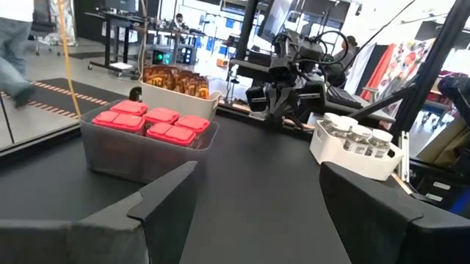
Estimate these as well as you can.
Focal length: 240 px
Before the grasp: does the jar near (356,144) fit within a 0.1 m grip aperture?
Yes.
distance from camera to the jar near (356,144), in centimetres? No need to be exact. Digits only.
56
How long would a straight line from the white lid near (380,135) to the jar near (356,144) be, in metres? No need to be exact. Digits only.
0.08
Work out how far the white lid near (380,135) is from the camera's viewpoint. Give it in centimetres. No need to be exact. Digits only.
58
